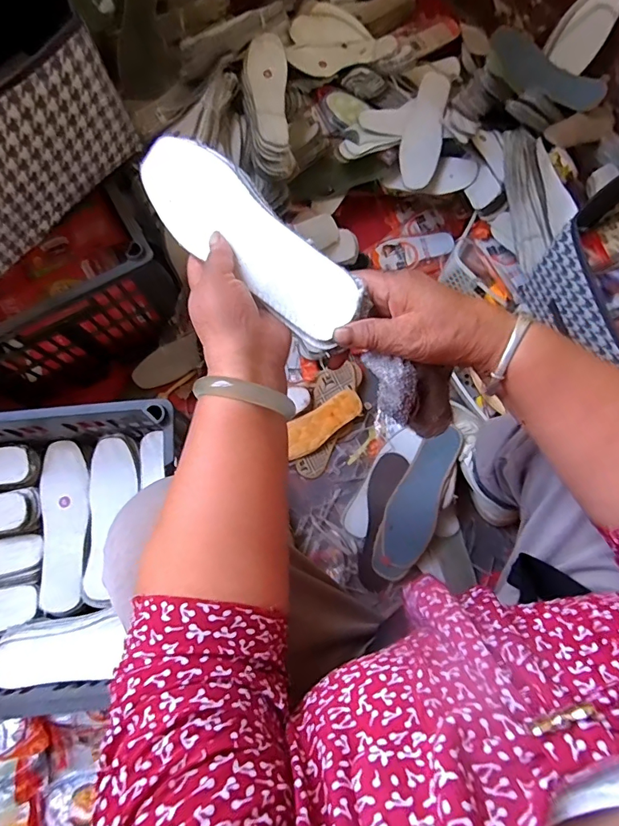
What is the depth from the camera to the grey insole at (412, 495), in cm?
76.8
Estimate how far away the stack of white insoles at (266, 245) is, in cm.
36.9
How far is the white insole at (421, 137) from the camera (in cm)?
82.0
